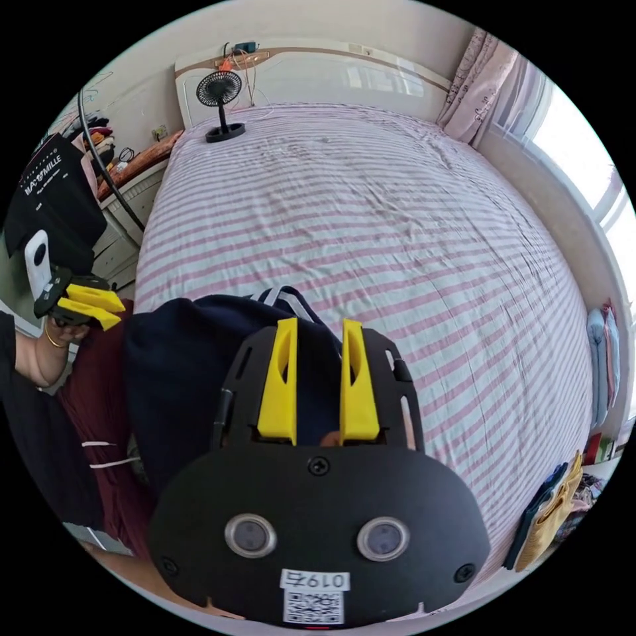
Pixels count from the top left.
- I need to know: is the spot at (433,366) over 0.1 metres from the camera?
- yep
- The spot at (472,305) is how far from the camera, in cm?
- 29.7 centimetres
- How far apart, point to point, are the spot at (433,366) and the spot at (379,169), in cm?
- 58.0 centimetres
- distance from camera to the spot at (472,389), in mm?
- 240 millimetres
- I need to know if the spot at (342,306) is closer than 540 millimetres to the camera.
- yep
